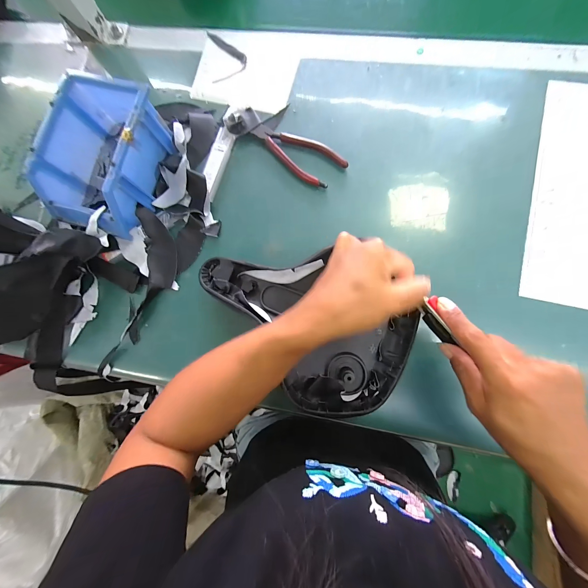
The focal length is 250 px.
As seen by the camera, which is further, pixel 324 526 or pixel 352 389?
pixel 352 389

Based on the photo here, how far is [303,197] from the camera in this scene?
34.2cm

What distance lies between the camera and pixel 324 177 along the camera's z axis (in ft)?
1.13

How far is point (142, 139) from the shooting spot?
31.6 centimetres

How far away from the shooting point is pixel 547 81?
13.04 inches

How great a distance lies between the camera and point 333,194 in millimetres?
340

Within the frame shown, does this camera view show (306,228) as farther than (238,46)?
No

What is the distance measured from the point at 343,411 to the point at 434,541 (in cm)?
10.6

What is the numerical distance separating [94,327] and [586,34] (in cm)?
147.7

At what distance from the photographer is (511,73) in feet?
1.12

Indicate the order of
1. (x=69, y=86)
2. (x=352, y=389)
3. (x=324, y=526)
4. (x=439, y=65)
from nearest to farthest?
(x=324, y=526) < (x=352, y=389) < (x=69, y=86) < (x=439, y=65)

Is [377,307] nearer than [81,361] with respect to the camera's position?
Yes

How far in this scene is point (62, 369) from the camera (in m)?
0.34

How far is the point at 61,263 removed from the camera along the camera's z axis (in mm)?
319

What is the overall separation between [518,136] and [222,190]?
406mm

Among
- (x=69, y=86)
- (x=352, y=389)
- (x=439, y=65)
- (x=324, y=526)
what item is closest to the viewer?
(x=324, y=526)

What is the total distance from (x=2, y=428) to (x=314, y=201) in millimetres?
982

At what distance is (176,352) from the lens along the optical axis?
13.62 inches

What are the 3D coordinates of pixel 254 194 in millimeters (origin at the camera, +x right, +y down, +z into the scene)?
(-55, -138, 343)

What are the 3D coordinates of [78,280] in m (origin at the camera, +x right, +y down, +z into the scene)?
(-0.303, -0.019, 0.348)

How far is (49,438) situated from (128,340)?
65.9 cm

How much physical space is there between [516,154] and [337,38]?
0.30 m

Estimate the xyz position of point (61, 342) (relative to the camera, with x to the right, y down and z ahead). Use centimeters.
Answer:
(-31.8, 6.6, 33.8)
